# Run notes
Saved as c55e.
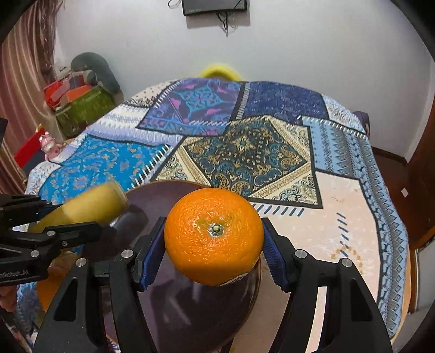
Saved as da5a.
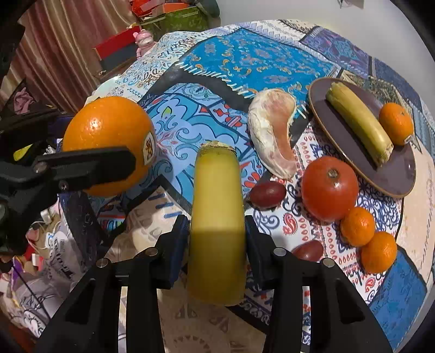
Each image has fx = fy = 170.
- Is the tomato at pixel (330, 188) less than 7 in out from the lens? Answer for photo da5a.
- Yep
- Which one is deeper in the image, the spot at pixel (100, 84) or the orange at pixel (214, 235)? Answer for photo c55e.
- The spot at pixel (100, 84).
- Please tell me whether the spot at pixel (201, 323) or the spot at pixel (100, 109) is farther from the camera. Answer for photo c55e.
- The farther one is the spot at pixel (100, 109).
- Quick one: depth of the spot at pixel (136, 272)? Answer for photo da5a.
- Somewhere near 2.4 in.
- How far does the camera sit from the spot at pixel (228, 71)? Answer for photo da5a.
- Roughly 8.2 in.
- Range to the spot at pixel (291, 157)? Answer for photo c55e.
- 9.6 in or so.
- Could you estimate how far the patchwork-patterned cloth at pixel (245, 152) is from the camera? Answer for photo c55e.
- Looks like 9.6 in.
